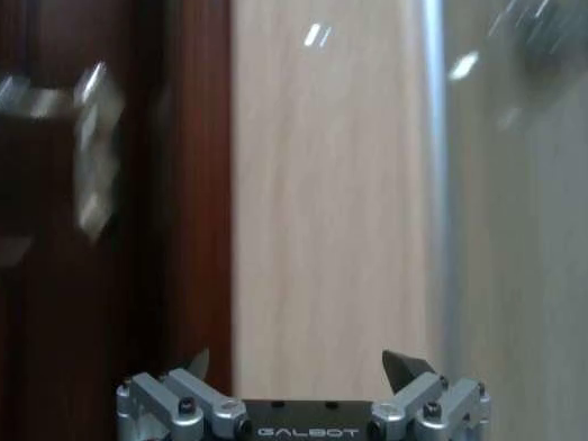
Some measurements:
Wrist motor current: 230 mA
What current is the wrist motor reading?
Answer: The wrist motor current reads 230 mA.
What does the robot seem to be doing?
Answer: Perhaps moving up to a door or cabinet
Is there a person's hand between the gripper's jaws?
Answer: No, there's no hand there.
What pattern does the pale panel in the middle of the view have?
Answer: It has a faint, light wood grain running up and down.
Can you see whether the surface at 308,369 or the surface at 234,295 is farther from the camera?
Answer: the surface at 308,369
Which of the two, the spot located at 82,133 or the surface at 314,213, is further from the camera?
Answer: the surface at 314,213
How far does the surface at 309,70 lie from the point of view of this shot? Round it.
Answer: 55 cm
